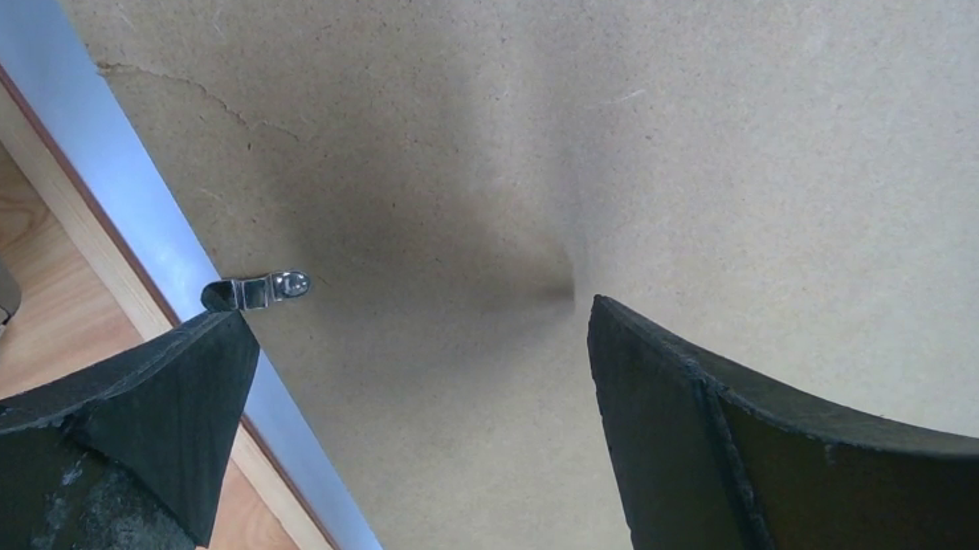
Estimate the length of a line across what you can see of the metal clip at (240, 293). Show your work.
Physical size: about 2.6 cm
Opposite edges: (200, 299), (310, 284)
Size in pixels = sqrt((310 - 200)^2 + (299 - 284)^2) = 111 px
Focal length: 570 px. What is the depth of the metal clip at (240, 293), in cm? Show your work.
Depth = focal length * physical size / size in pixels = 570 * 2.6 / 111 = 13.4 cm
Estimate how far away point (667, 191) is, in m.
0.155
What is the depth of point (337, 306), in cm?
14.6
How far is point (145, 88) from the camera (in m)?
0.115
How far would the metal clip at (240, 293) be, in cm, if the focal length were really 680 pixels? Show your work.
Depth = focal length * physical size / size in pixels = 680 * 2.6 / 111 = 15.9 cm
